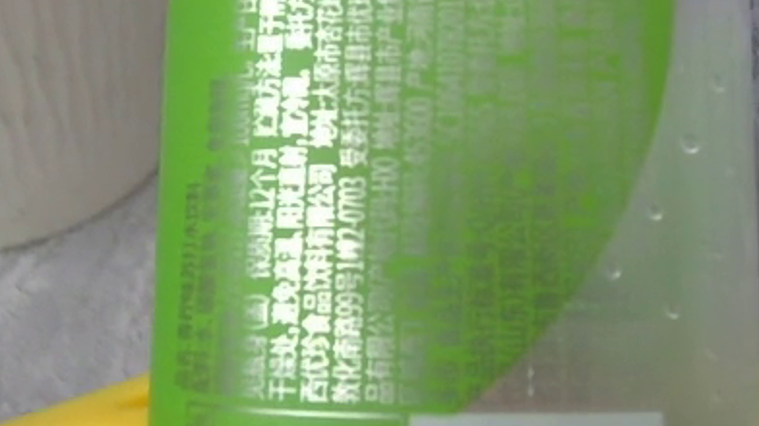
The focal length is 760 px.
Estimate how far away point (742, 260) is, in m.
0.062
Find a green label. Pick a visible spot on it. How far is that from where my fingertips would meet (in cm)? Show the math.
Where the fingertips would meet: at (444, 389), depth ≈ 9.3 cm
Green label: at (405, 132), depth ≈ 6.0 cm
Ahead = object depth - fingertip depth = 6.0 - 9.3 = -3.3 cm
Right of the fingertips ≈ -0.3 cm
Down from the fingertips ≈ -3.3 cm
Distance = √(ahead² + right² + down²) = √((-3.3)² + (-0.3)² + (-3.3)²) = 4.7 cm
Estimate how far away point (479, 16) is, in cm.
6.1
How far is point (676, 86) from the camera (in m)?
0.062
